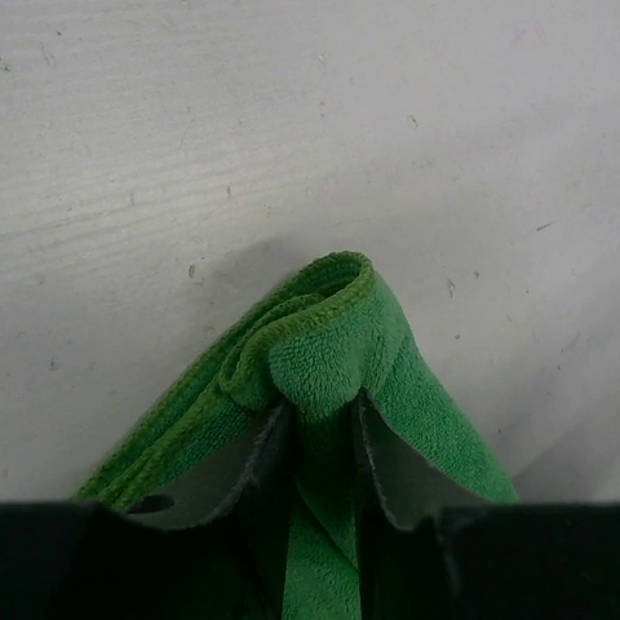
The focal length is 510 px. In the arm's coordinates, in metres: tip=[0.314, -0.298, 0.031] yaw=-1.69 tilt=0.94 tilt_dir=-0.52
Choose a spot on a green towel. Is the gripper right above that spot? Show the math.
Green towel: at (328, 336)
Going straight down, the gripper lands at: (295, 387)
Gap right in the picture: about -0.006 m (measured parallel to the ground, though from here the point appears right of the landing spot)
Gap up in the picture: about 0.019 m
Picture right, in the arm's axes = (cos(yaw), sin(yaw)) = (cos(-1.69), sin(-1.69)) = (-0.119, -0.993)
Picture up, in the arm's axes = (-sin(yaw), cos(yaw)) = (0.993, -0.119)
Move = gap right * picture right + gap up * picture up = -0.006 * (-0.119, -0.993) + 0.019 * (0.993, -0.119) = (0.020, 0.004) m
Target = tip + move = (0.314, -0.298) + (0.020, 0.004) = (0.334, -0.294) m
Distance to move = sqrt(0.020^2 + 0.004^2) = 0.02040 m
Lined up (within 0.02 m)? 0.02040 >= 0.02, so no
